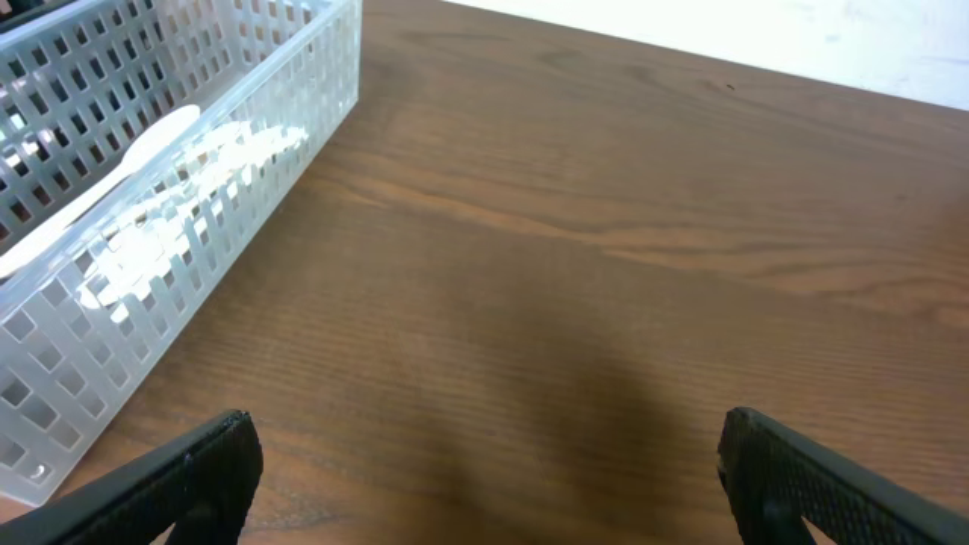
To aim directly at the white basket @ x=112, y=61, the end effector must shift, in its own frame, up.
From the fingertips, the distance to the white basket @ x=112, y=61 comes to 34.6 cm.
